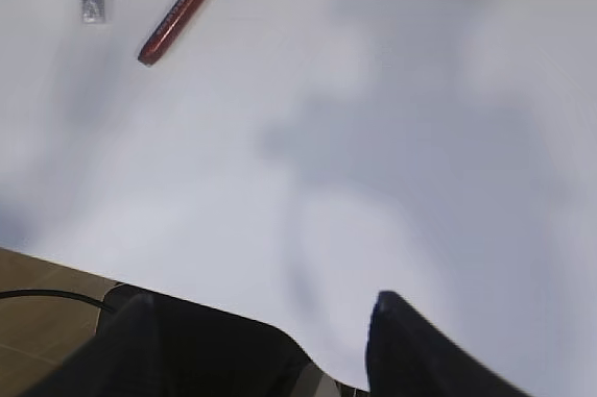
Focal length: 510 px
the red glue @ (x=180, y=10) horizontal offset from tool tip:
Left: 2 inches
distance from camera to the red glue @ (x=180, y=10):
15 inches
